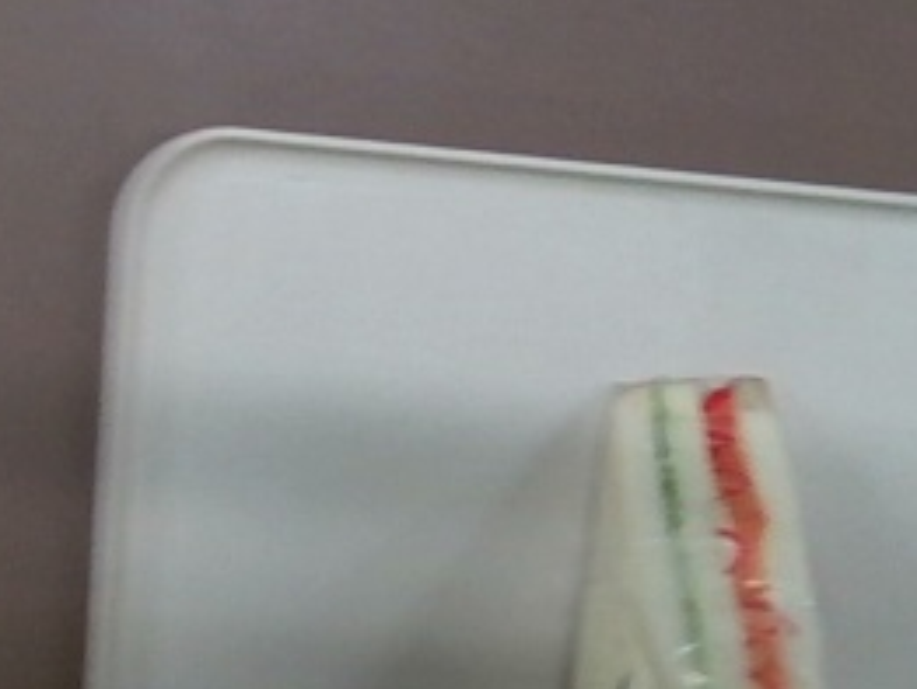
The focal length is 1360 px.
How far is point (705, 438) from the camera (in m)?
0.42
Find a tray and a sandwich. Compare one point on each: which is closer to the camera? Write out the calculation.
Tray: pixel (327, 533), depth ≈ 44.3 cm
Sandwich: pixel (708, 613), depth ≈ 38.6 cm
Depths: 38.6 < 44.3
Closer to the camera: sandwich
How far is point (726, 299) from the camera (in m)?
0.42
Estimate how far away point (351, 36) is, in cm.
40.8
